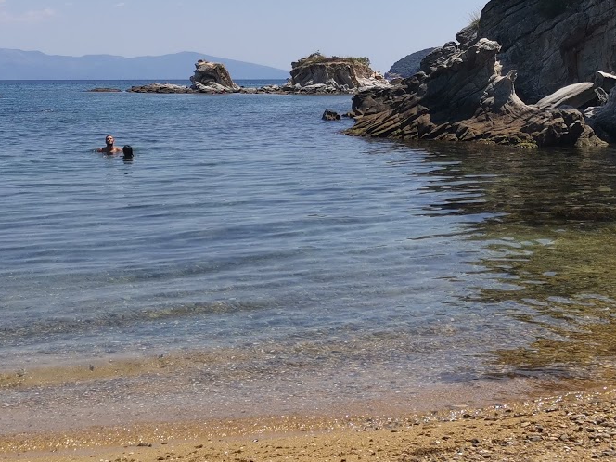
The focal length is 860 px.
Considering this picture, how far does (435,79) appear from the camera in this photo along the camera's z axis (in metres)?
42.9

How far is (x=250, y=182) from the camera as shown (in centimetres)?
2749

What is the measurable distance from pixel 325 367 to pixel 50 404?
2808 millimetres

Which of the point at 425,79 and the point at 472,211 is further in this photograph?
the point at 425,79

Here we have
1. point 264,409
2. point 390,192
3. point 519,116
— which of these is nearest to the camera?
point 264,409

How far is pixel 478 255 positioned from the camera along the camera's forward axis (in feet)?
50.6

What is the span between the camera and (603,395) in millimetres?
8365

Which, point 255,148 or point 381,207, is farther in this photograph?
point 255,148

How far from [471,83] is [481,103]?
1651 millimetres

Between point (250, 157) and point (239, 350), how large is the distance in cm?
2611

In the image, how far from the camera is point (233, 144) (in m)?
43.0

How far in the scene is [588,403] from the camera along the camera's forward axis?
8.15 metres

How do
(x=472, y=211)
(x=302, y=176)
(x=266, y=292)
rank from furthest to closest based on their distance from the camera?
(x=302, y=176) > (x=472, y=211) > (x=266, y=292)

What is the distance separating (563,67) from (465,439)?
1536 inches

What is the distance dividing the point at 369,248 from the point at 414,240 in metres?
1.12

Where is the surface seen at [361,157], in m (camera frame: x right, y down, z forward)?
(2.19, -3.03, 34.80)

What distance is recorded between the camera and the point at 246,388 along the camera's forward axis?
9.26 metres

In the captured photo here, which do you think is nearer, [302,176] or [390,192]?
[390,192]

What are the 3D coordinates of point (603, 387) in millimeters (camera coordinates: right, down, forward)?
(2941, 1525, 8670)

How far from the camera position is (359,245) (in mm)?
16733

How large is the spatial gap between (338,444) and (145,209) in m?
15.5

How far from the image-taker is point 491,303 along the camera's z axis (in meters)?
12.1

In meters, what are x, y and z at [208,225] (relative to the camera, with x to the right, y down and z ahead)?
(-2.17, -0.18, 19.53)
